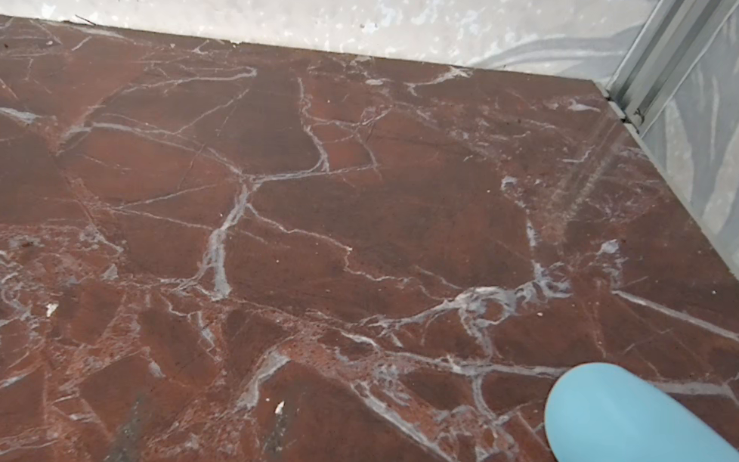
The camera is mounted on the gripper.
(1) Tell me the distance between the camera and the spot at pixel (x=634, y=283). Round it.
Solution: About 29 cm
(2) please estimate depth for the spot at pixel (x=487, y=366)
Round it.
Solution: About 23 cm
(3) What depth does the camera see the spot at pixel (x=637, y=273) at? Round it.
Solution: About 30 cm
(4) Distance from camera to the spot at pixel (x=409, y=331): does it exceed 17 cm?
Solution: Yep
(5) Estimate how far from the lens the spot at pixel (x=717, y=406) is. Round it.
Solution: About 24 cm
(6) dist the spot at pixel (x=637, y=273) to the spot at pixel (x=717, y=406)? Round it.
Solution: About 7 cm
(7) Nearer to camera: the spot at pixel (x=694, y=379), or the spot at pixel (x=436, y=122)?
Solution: The spot at pixel (x=694, y=379)
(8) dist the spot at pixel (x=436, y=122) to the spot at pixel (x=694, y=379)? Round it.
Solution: About 19 cm
